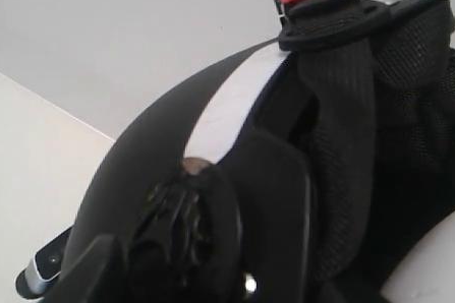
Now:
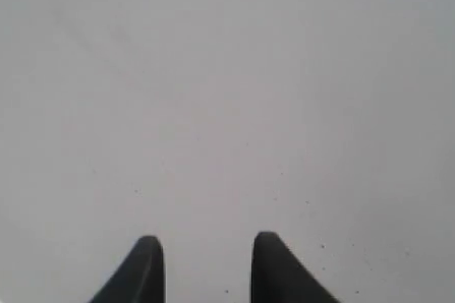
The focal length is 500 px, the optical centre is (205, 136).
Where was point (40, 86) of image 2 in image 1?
out of view
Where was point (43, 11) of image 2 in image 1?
out of view
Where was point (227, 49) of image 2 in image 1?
out of view
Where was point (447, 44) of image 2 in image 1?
out of view
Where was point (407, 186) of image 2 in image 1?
out of view
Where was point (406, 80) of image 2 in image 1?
out of view
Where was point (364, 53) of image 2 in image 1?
out of view
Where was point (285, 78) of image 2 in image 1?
out of view
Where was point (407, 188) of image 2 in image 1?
out of view
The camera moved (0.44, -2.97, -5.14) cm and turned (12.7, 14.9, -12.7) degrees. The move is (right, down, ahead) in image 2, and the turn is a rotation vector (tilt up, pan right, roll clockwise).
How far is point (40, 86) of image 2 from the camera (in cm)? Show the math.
Same point in image 1: out of view, so can't triangulate
Depth ≈ 50.9 cm
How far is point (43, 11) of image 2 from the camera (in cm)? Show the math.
Same point in image 1: out of view, so can't triangulate
Depth ≈ 49.3 cm
